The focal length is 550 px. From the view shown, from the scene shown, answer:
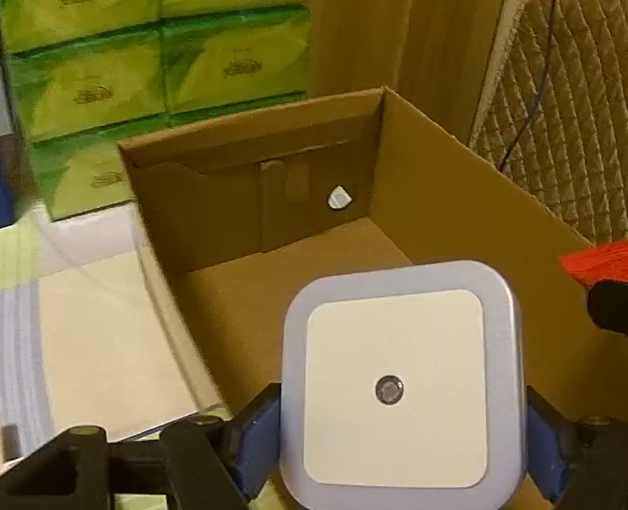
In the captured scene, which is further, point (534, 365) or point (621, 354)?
point (534, 365)

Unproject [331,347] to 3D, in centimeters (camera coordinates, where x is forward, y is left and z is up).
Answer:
(13.7, -0.4, -2.3)

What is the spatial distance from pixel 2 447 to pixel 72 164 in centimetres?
25.9

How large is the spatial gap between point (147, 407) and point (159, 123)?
9.78 inches

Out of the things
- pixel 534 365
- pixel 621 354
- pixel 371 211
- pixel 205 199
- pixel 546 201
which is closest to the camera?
pixel 621 354

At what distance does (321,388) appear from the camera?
5.25 inches

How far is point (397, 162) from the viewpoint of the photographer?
43.5cm

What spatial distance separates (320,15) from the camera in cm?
71.8

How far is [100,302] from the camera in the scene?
0.41 metres

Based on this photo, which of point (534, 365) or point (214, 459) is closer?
point (214, 459)

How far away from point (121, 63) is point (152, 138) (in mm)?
120

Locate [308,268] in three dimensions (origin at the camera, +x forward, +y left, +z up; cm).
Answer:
(45.2, 0.5, -1.1)

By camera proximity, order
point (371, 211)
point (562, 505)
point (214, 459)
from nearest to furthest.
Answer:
point (562, 505) → point (214, 459) → point (371, 211)

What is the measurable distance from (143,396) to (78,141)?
0.23 metres

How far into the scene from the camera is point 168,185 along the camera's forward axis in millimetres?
378

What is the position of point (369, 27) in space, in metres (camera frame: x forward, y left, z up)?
(0.767, -0.074, 0.341)

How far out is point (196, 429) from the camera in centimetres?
10.2

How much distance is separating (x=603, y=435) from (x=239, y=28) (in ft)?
1.44

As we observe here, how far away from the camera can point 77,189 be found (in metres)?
0.47

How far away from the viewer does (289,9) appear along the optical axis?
1.462 ft

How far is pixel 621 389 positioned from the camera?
11.04 inches

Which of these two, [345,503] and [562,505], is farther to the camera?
[345,503]

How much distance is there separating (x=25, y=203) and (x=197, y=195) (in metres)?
0.23
